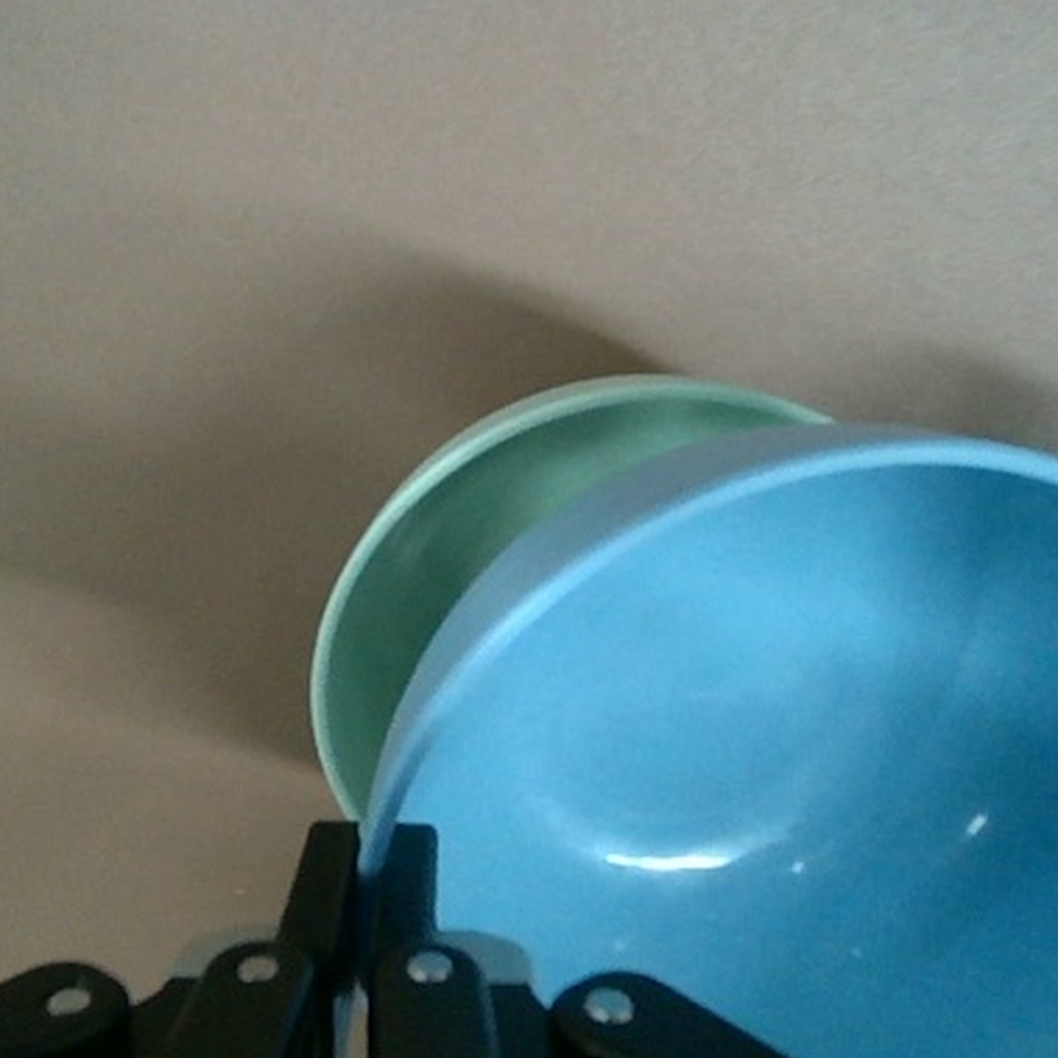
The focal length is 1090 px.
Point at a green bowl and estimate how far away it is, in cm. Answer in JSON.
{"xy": [473, 534], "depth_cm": 24.4}
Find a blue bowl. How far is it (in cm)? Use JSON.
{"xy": [850, 813], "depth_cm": 20.2}
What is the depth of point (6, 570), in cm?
26.5
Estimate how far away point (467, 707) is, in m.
0.184
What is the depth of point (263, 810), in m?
0.295
